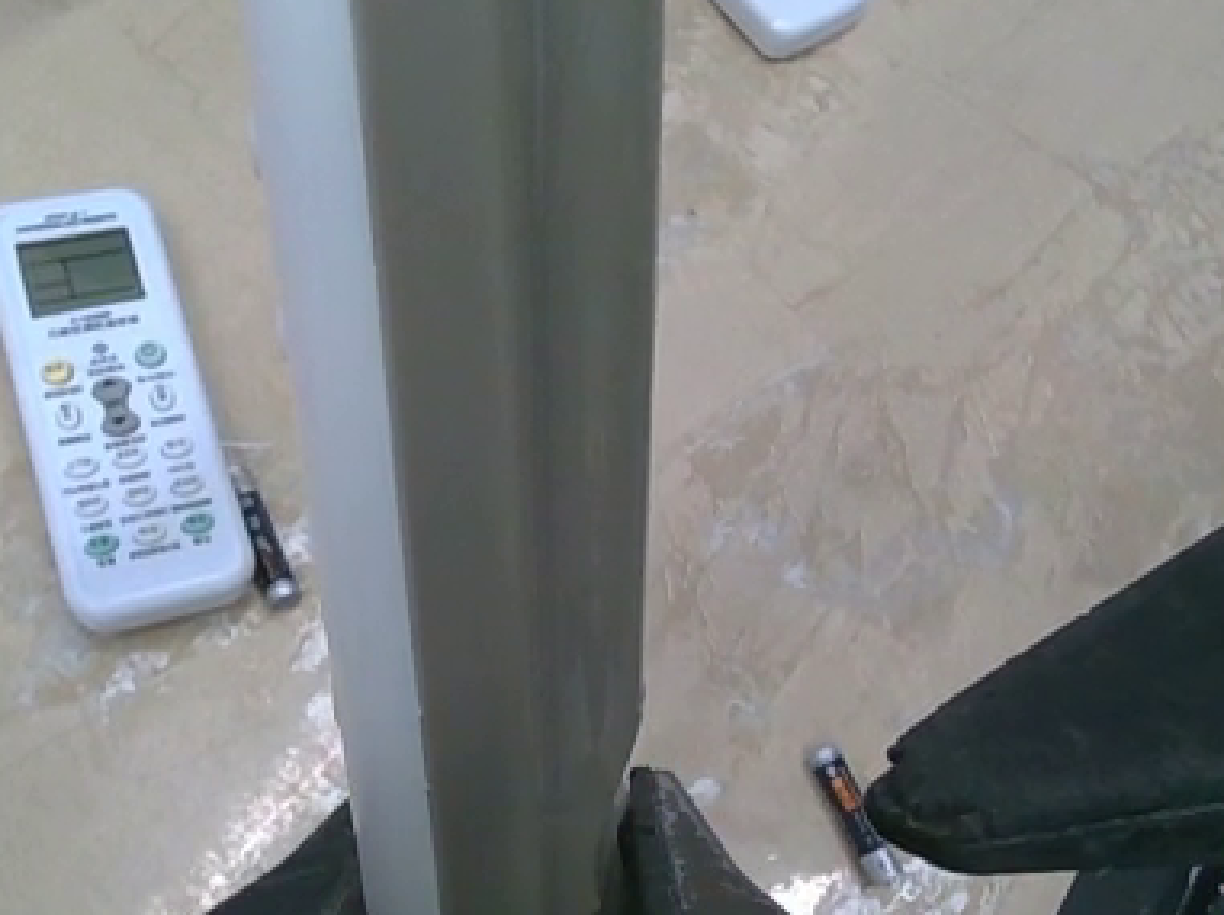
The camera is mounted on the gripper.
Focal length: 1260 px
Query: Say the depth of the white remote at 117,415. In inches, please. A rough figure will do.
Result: 13
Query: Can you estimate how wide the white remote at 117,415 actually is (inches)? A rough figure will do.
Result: 2
